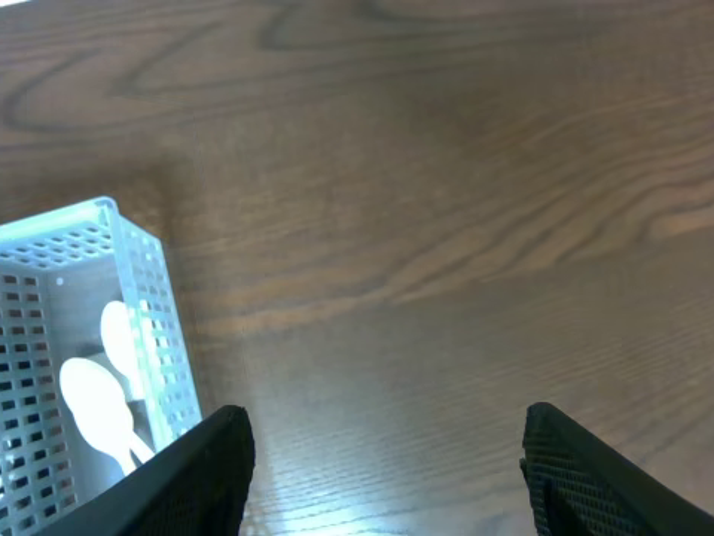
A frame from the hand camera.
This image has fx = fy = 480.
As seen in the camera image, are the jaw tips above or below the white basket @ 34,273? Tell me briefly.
In the camera image, the jaw tips are below the white basket @ 34,273.
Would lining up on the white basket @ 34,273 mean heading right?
No.
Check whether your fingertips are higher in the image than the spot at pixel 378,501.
Yes.
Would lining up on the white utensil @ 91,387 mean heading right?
No.
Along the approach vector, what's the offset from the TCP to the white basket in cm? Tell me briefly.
Estimated 27.8 centimeters.
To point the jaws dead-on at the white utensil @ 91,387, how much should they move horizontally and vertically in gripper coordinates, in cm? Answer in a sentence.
You'd move 22.6 centimeters to the left and 17.1 centimeters down.
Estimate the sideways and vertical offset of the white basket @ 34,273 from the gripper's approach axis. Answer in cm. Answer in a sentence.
To center the white basket @ 34,273 on the tool axis, the gripper moves 28.3 centimeters to the left and 9.6 centimeters down.
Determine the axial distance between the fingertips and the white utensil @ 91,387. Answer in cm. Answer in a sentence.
That'd be 22.7 centimeters.
